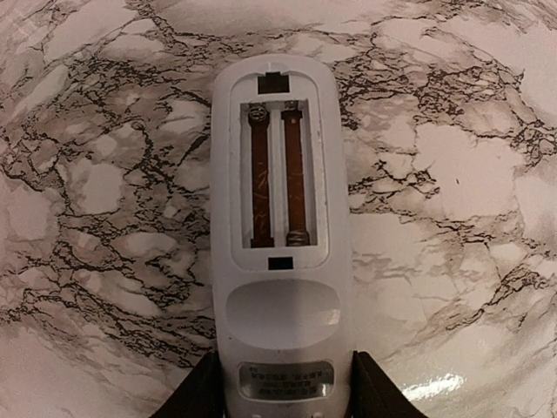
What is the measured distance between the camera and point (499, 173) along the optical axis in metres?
0.110

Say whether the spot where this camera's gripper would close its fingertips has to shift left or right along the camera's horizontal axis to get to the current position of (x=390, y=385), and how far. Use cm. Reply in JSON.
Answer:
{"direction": "right", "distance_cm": 2.8}

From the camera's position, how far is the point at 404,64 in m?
0.113

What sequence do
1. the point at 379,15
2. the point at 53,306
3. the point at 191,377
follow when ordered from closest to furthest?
the point at 191,377
the point at 53,306
the point at 379,15

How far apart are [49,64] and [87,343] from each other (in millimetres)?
142

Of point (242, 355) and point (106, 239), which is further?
point (106, 239)

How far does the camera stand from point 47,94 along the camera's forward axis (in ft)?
0.348

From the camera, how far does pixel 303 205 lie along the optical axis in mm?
88

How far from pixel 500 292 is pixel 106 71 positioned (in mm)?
206

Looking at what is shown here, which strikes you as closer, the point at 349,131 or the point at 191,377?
the point at 191,377

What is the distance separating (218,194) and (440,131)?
95mm

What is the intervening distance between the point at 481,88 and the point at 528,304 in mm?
109

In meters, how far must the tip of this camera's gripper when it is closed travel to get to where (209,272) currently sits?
0.044

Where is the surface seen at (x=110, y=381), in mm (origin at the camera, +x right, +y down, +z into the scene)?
(-72, 69, 94)

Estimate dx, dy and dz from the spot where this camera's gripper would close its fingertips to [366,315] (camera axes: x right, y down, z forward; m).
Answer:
(0.029, -0.016, 0.008)

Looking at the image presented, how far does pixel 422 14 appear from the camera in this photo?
11.8 centimetres

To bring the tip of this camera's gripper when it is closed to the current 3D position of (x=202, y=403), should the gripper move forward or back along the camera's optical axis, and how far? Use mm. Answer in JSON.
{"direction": "back", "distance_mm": 24}

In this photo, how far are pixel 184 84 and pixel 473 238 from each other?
0.136m

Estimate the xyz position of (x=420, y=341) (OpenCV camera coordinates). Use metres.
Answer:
(0.054, 0.050, 0.101)

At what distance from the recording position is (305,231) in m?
0.087

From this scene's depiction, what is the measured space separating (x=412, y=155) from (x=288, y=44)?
7.0 cm

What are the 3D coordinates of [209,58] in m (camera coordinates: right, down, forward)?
(-0.032, -0.066, 0.110)

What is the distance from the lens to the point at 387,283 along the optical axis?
10.3cm

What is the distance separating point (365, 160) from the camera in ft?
0.352

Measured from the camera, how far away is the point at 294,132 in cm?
9.2

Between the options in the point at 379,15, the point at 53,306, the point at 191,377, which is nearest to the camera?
the point at 191,377

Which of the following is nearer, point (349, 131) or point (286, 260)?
point (286, 260)
